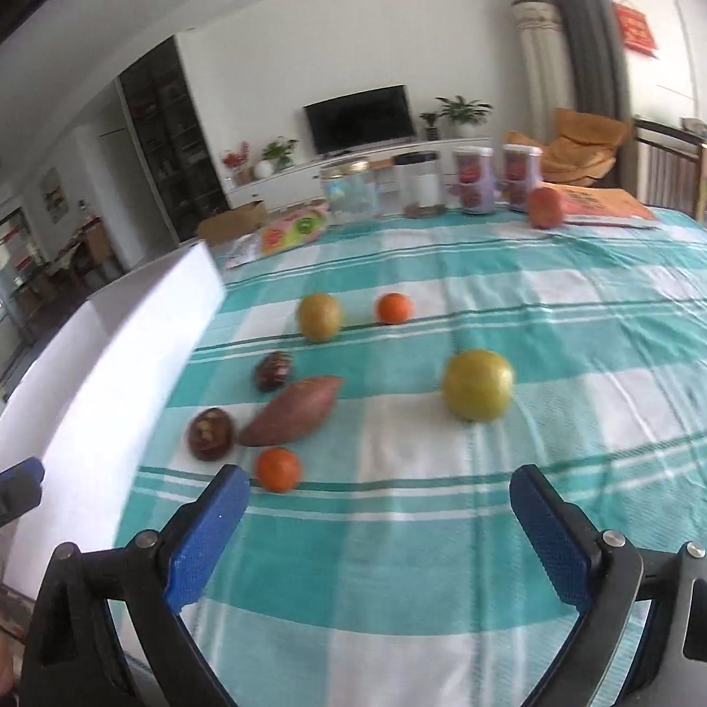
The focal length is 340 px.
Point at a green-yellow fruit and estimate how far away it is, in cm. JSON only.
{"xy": [479, 379], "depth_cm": 21.0}
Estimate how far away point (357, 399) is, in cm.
27.2
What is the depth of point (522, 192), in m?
0.474
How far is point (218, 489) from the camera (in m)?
0.091
